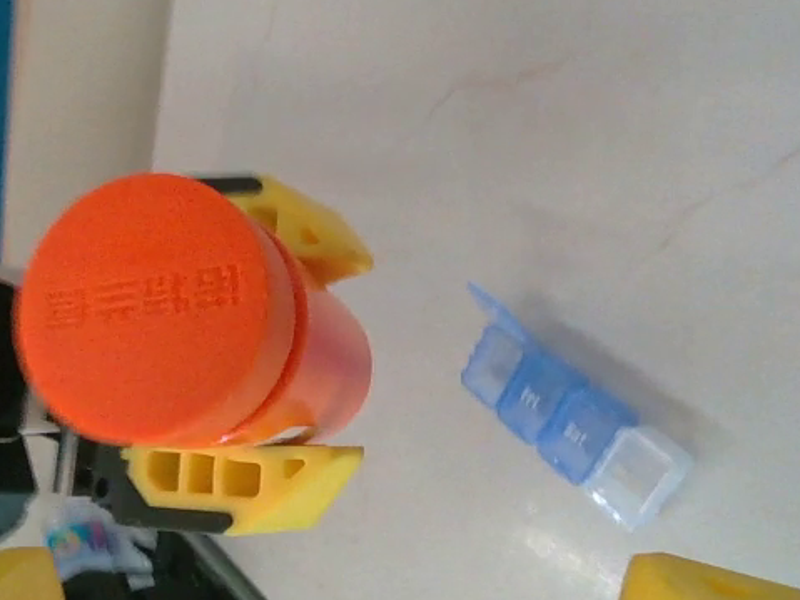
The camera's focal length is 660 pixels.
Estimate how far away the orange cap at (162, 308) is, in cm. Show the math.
True size ≈ 4.9 cm
Edges: (65, 422), (243, 214)
Size in pixels = √((243 − 65)² + (422 − 214)²) = 274 px
Depth = focal length × true size / size in pixels = 660 × 4.9 / 274 = 11.8 cm
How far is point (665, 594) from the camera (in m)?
0.082
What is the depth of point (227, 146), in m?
0.577
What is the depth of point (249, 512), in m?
0.173
